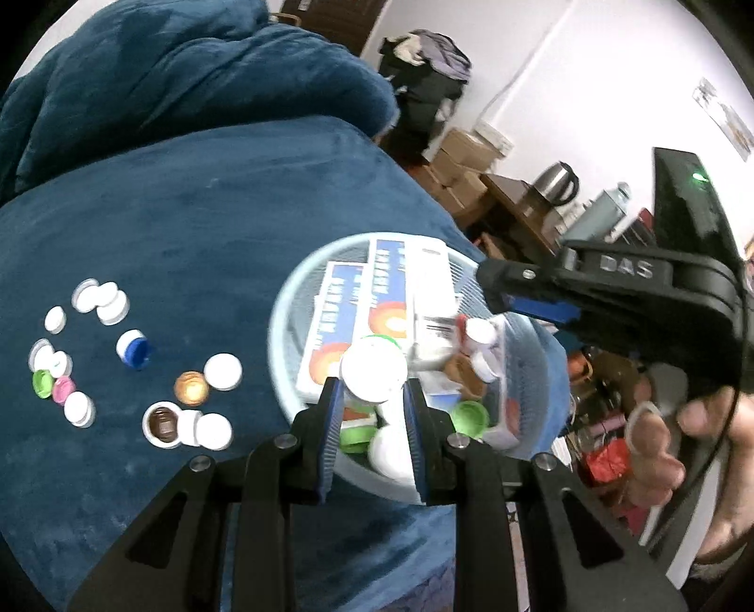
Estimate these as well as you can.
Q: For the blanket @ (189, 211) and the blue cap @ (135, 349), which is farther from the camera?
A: The blanket.
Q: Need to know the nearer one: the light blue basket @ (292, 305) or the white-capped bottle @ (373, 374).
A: The white-capped bottle.
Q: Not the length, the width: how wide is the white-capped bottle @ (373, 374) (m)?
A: 0.029 m.
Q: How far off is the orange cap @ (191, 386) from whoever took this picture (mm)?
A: 203 mm.
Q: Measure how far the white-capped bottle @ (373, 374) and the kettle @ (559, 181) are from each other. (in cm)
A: 131.7 cm.
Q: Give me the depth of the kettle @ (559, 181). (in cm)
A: 98.0 cm.
